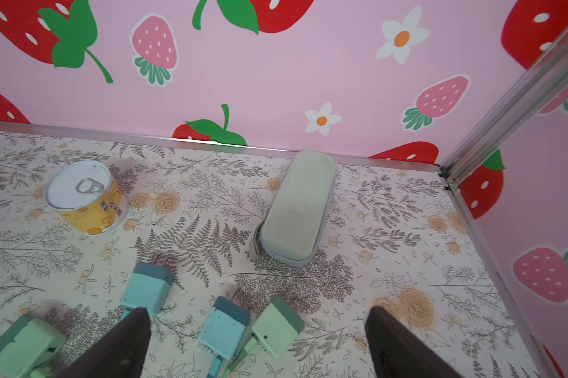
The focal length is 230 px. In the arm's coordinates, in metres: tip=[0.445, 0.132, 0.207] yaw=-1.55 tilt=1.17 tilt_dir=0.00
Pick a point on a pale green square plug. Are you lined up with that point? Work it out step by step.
Pale green square plug: pixel (23, 345)
Where the gripper would land if lowered vertically: (245, 368)
Offset right in the image ≈ -0.216 m
Offset up in the image ≈ 0.014 m
Image right, in the arm's axes = (cos(yaw), sin(yaw)) = (cos(-1.55), sin(-1.55)) = (0.021, -1.000)
Image up, in the arm's axes = (-sin(yaw), cos(yaw)) = (1.000, 0.021)
Move = offset right * image right + offset up * image up = -0.216 * (0.021, -1.000) + 0.014 * (1.000, 0.021) = (0.009, 0.216) m
New position = tip + move = (0.445, 0.132) + (0.009, 0.216) = (0.454, 0.348) m
Length of the move = sqrt(0.009^2 + 0.216^2) = 0.216 m
Lined up (within 0.02 m)? 0.216 >= 0.02, so no
